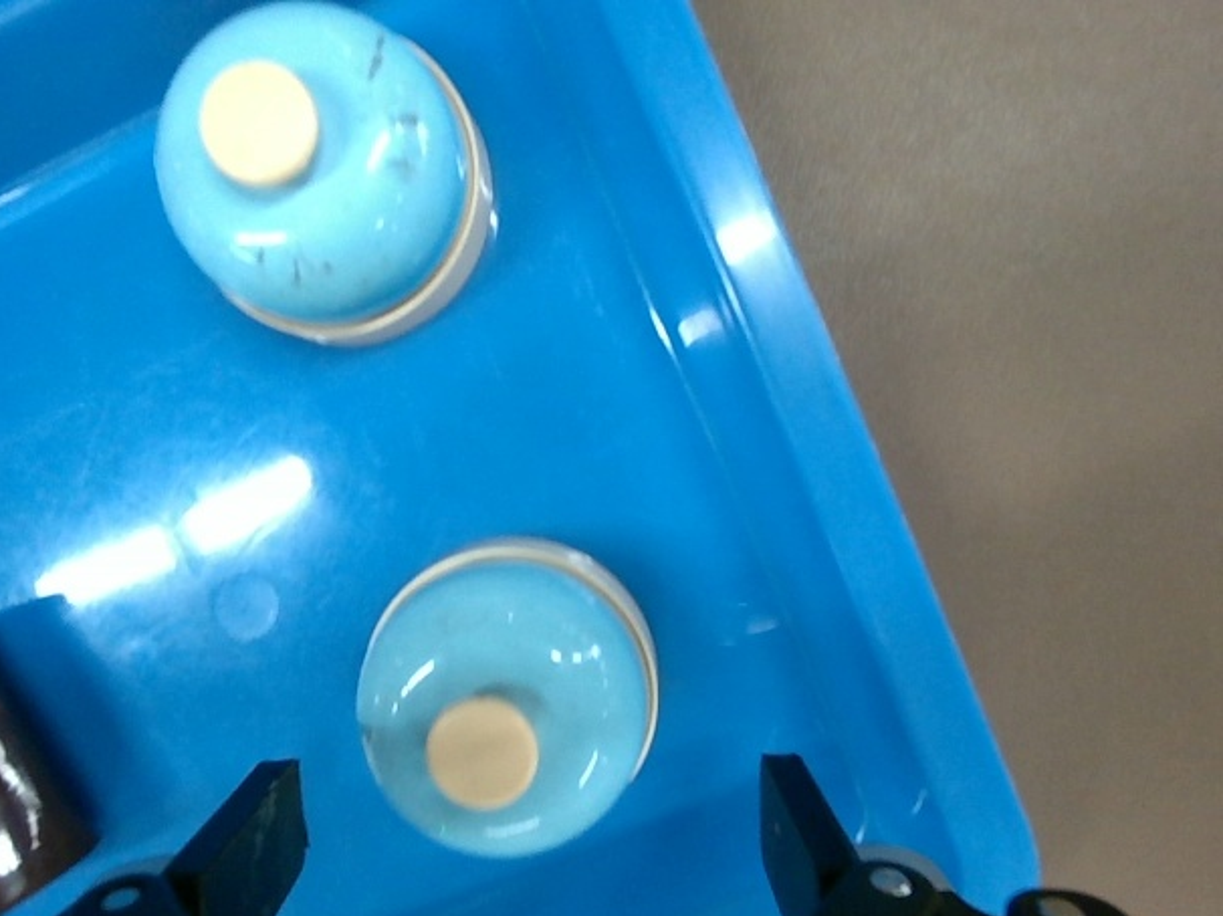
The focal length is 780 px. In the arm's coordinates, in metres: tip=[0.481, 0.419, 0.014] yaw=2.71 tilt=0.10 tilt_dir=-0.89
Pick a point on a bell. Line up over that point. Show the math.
Bell: at (507, 699)
Spot straight below the gripper: (530, 771)
Gap right in the picture ≈ 0.000 m
Gap up in the picture ≈ 0.024 m
Picture right, in the arm's axes = (cos(yaw), sin(yaw)) = (cos(2.71), sin(2.71)) = (-0.908, 0.418)
Picture up, in the arm's axes = (-sin(yaw), cos(yaw)) = (-0.418, -0.908)
Move = gap right × picture right + gap up × picture up = 0.000 × (-0.908, 0.418) + 0.024 × (-0.418, -0.908) = (-0.010, -0.022) m
Goal = tip + move = (0.481, 0.419) + (-0.010, -0.022) = (0.471, 0.397) m
Distance to move = √((-0.010)² + (-0.022)²) = 0.024 m
Lined up already (within 0.02 m)? 0.024 ≥ 0.02, so no
